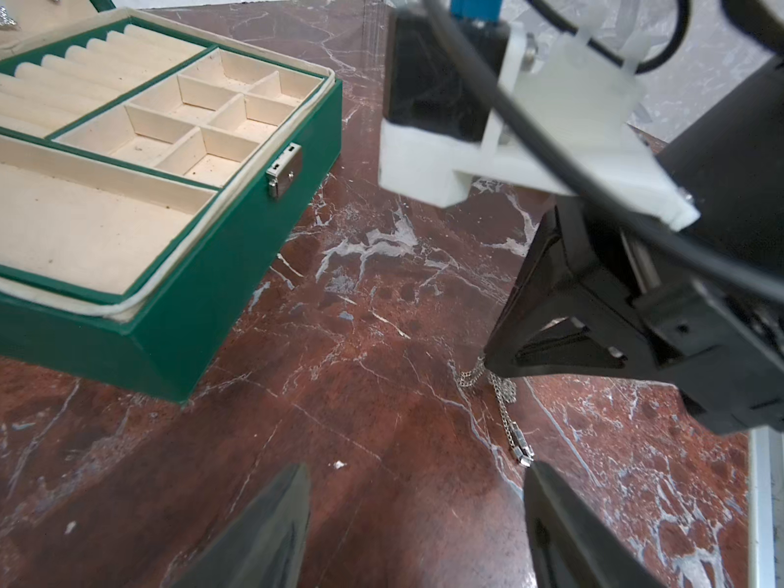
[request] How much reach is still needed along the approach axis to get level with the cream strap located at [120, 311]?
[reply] Around 33 millimeters
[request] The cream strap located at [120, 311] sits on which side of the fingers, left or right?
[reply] Left
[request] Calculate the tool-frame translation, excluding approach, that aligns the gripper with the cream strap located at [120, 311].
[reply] Left 98 millimeters, up 33 millimeters
